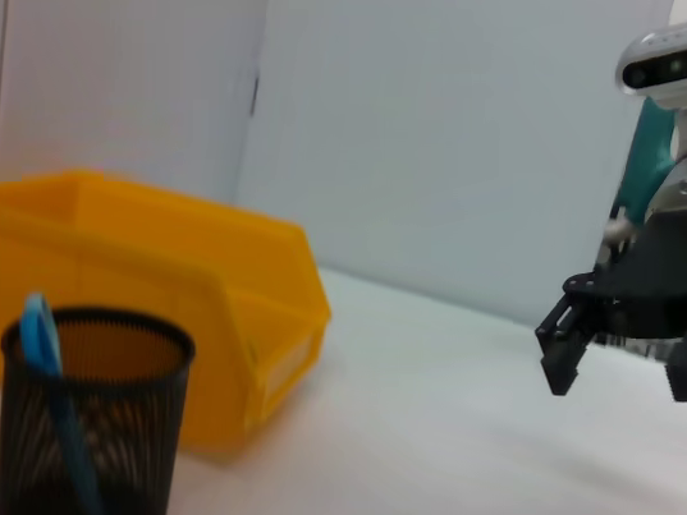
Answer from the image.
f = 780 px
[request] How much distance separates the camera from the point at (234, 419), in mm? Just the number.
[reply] 445
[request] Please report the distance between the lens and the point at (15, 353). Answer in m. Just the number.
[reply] 0.344
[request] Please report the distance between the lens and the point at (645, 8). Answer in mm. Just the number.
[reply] 737
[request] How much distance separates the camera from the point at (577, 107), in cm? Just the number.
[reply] 77.4
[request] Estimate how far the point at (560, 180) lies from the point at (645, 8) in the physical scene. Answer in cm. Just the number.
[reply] 17.8
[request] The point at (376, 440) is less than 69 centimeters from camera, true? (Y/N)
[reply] Y
